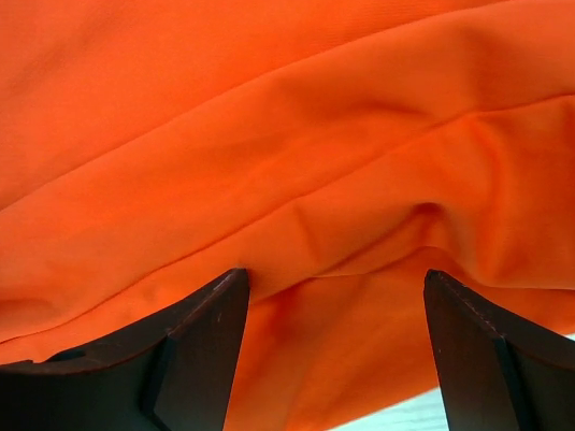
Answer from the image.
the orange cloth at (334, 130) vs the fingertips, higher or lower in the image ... Higher.
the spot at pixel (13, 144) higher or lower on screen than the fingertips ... Higher.
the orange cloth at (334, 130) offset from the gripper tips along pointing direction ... 0.054 m.
